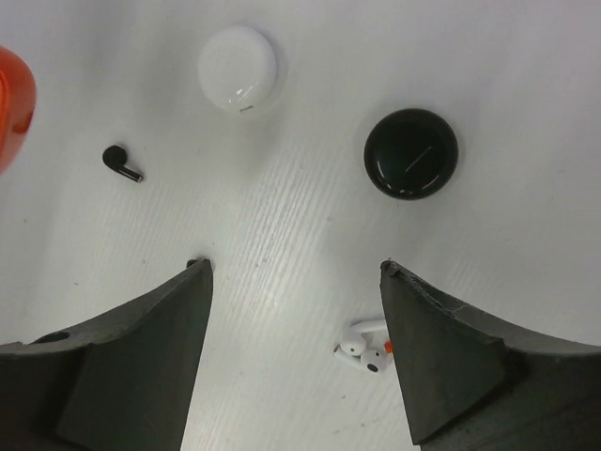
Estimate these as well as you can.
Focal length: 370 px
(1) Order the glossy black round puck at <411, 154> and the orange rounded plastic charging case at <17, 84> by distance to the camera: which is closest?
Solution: the orange rounded plastic charging case
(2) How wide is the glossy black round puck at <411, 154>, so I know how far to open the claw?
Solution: 4.7 centimetres
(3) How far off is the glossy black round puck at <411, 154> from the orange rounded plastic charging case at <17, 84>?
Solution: 16.5 centimetres
